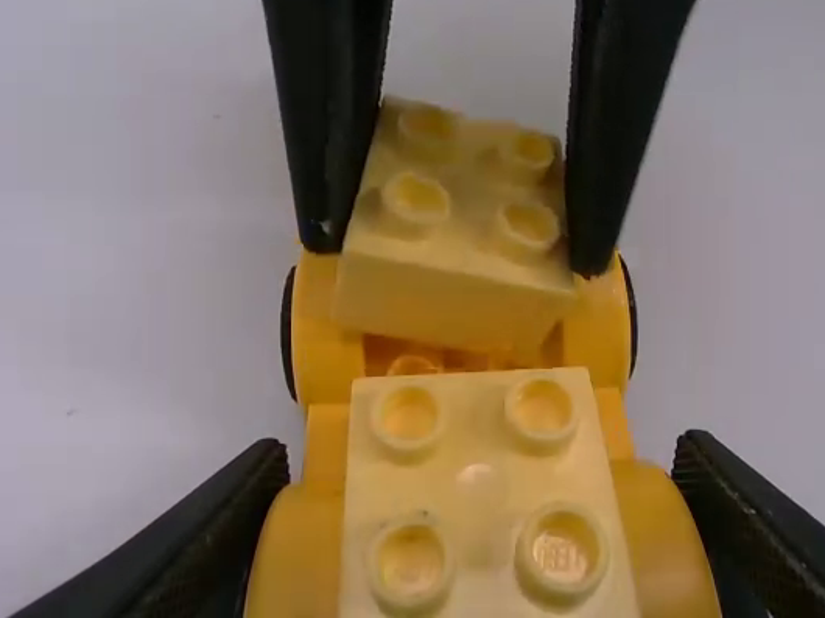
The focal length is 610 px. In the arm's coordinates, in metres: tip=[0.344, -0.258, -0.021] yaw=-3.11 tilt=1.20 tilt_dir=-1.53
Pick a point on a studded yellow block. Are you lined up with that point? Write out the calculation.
Studded yellow block: pixel (473, 494)
Where the gripper would land if it went straight down: (481, 470)
Gap right in the picture: about 0.000 m
Gap up in the picture: about -0.013 m
Picture right, in the arm's axes = (cos(yaw), sin(yaw)) = (cos(-3.11), sin(-3.11)) = (-1.000, -0.032)
Picture up, in the arm's axes = (-sin(yaw), cos(yaw)) = (0.032, -1.000)
Move = gap right * picture right + gap up * picture up = 0.000 * (-1.000, -0.032) + (-0.013) * (0.032, -1.000) = (0.000, 0.013) m
Target = tip + move = (0.344, -0.258) + (0.000, 0.013) = (0.344, -0.245) m
Length of the move = sqrt(0.000^2 + 0.013^2) = 0.013 m
Lined up (within 0.02 m)? 0.013 < 0.02, so yes
